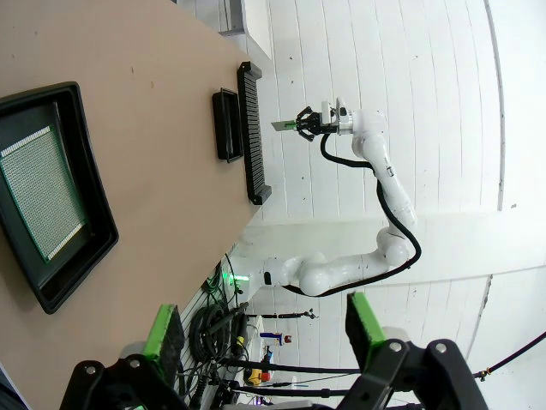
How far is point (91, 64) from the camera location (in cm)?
31.0

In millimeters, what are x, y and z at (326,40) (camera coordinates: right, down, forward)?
(377, -1168, 1975)

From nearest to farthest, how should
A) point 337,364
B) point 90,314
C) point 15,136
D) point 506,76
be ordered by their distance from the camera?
1. point 15,136
2. point 90,314
3. point 506,76
4. point 337,364

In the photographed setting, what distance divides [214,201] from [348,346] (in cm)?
223.4

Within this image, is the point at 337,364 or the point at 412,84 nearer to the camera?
the point at 412,84

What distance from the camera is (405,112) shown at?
196.4 cm

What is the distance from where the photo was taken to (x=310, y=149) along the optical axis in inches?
85.53

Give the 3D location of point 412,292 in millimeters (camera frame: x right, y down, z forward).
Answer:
(1089, 675, 2187)

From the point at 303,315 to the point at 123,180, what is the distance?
2051 millimetres

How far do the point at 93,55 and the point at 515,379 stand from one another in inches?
146.94

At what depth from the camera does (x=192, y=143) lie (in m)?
0.618

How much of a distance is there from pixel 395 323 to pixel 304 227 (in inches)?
43.84

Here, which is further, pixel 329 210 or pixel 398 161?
pixel 329 210

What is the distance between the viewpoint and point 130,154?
16.06 inches

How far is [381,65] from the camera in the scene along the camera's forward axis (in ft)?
6.341

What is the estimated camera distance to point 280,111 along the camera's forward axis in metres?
2.161

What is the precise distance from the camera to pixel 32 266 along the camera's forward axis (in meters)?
0.229

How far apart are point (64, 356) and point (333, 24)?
2.318 m

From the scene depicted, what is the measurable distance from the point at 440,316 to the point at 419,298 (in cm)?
28.2

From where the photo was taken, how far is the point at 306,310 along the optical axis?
2.439 m

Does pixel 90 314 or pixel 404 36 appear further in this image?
pixel 404 36

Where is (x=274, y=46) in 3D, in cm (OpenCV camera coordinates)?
(1.2, -115.0, 206.0)

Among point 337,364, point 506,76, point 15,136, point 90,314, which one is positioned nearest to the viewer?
point 15,136
